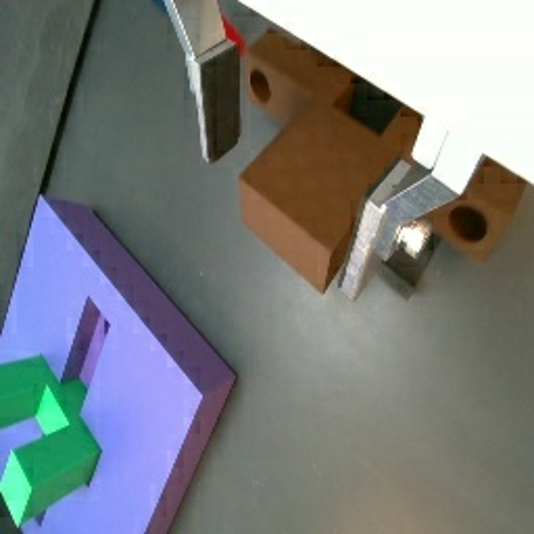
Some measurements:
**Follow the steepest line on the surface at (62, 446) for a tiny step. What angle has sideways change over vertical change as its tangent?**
approximately 3 deg

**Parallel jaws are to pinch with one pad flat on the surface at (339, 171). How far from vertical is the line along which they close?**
approximately 40 deg

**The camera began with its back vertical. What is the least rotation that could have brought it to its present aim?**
approximately 66 deg

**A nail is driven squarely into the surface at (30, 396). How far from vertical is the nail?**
approximately 90 deg

